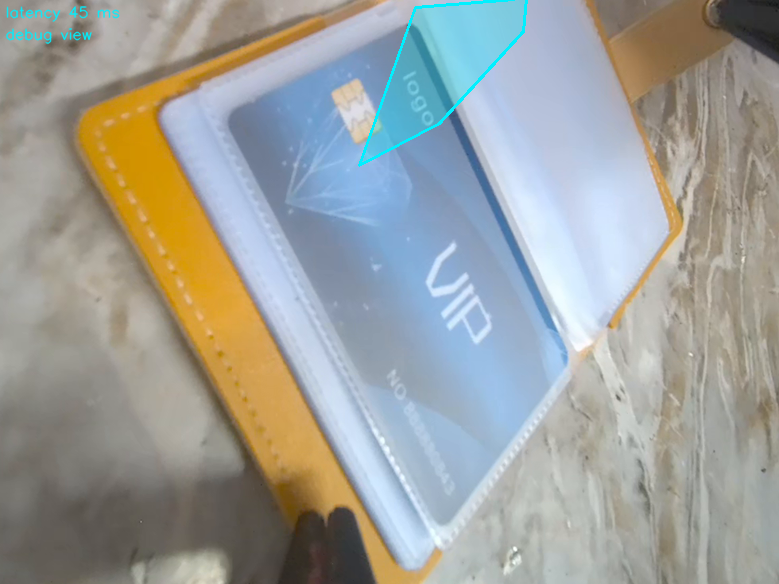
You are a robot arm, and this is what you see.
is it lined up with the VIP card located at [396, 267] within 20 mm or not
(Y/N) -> N
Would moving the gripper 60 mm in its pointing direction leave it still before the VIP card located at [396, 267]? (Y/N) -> N
